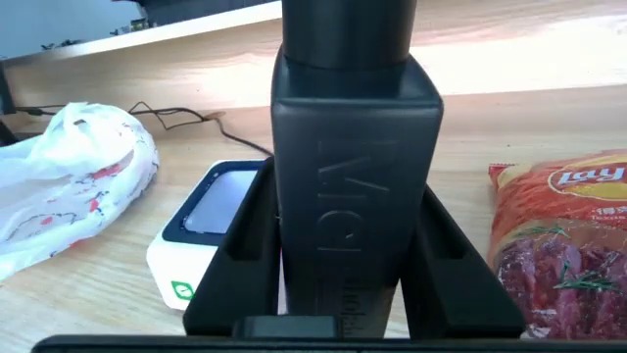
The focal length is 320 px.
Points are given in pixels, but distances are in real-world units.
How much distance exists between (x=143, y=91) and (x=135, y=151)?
0.363m

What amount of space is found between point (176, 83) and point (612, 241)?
0.698m

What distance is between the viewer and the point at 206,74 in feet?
2.052

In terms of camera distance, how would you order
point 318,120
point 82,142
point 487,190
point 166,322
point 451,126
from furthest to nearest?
point 82,142
point 451,126
point 487,190
point 166,322
point 318,120

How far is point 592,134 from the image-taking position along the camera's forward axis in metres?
0.322

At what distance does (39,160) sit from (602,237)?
0.613 metres

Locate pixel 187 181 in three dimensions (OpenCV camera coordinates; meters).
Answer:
(-0.163, 0.009, 0.417)

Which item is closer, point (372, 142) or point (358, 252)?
point (372, 142)

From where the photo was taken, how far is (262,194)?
0.334 ft

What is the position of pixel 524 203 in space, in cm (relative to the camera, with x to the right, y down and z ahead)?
(13.1, 1.7, 19.4)

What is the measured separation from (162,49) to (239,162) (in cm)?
48.6

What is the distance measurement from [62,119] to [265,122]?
300 mm

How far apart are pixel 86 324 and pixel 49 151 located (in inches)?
13.25

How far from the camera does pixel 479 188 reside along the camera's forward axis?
28.5cm

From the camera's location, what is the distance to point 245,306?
0.068 m

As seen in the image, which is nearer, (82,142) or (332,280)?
(332,280)

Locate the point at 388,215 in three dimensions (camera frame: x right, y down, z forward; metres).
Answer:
(0.019, 0.010, 0.078)

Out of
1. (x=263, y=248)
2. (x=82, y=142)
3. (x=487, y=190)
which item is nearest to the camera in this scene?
(x=263, y=248)

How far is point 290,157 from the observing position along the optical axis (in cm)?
6.9

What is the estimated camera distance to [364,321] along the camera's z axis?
10.6 cm

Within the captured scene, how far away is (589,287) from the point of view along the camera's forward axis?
5.39 inches

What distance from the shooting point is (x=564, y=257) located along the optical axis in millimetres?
147

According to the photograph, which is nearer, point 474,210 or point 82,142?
point 474,210
